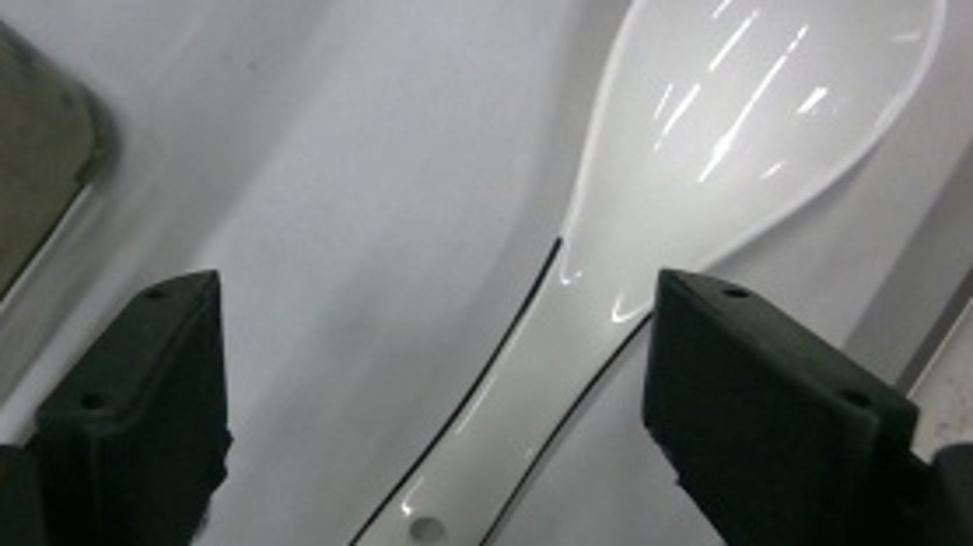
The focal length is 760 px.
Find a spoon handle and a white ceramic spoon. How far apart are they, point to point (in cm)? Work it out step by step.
Spoon handle: pixel (421, 540), depth ≈ 12.8 cm
White ceramic spoon: pixel (778, 36), depth ≈ 12.4 cm
Gap in the image plane ≈ 10.2 cm
Depth gap = 12.8 − 12.4 = 0.4 cm
Distance = √(gap in the image plane² + depth gap²) = √(10.2² + 0.4²) = 10.2 cm
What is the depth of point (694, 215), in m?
0.129
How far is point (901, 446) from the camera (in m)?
0.066
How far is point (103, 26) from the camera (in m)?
0.143
